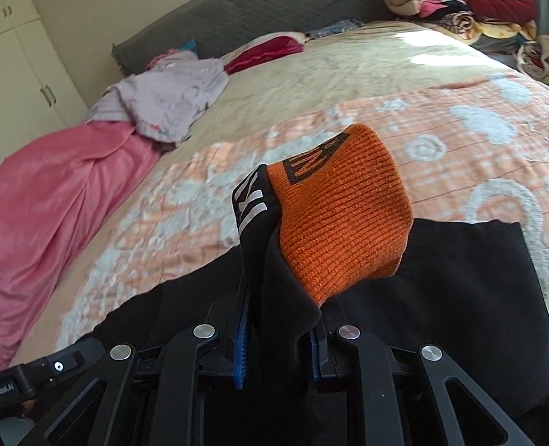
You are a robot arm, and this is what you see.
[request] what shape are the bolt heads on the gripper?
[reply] they're round.
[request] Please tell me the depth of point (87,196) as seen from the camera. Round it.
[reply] 53 centimetres
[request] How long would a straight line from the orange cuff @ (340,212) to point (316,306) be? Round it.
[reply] 3 centimetres
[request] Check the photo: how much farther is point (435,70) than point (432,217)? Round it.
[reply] 26 centimetres
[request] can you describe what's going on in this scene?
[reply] a gripper is holding up a bunched piece of dark and orange knitted fabric over a bed. dark cloth is spread out beneath it on a patterned sheet, and more fabric and clothes are lying around the edges. there's a pale cupboard in the back left corner.
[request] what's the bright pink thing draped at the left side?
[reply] a piece of pink cloth
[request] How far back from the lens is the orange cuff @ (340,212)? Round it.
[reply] 8 centimetres
